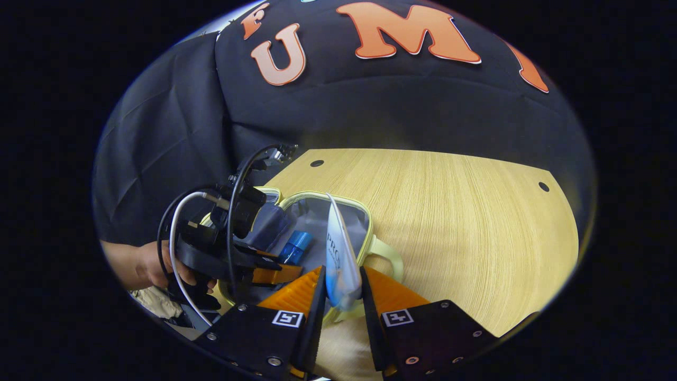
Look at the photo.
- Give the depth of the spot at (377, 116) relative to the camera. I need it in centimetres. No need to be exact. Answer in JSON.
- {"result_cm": 50}
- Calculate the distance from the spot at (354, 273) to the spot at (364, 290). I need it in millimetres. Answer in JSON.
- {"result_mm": 17}
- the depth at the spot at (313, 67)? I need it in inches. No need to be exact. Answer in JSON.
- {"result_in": 16}
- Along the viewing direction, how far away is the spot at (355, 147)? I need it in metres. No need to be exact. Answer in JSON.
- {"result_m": 0.64}
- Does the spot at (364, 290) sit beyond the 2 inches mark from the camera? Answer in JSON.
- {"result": true}
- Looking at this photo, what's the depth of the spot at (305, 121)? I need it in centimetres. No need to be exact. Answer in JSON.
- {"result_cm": 62}
